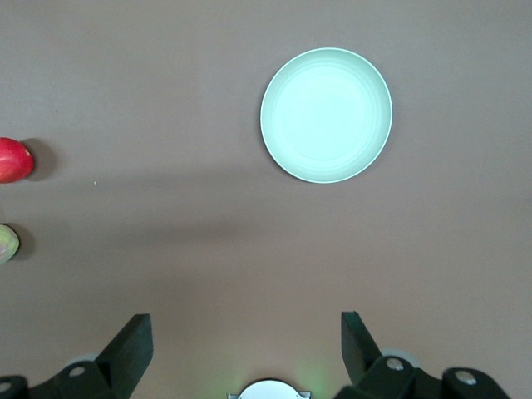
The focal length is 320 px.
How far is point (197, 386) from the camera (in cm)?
69.6
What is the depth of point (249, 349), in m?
0.674
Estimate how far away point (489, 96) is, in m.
0.550
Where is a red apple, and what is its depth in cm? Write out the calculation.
Position in the image: (17, 162)
Edges: (17, 141), (17, 179)
Size in pixels = 179 − 141 = 38 px
True size ≈ 6.6 cm
Depth = focal length × true size / size in pixels = 320 × 6.6 / 38 = 55.6 cm
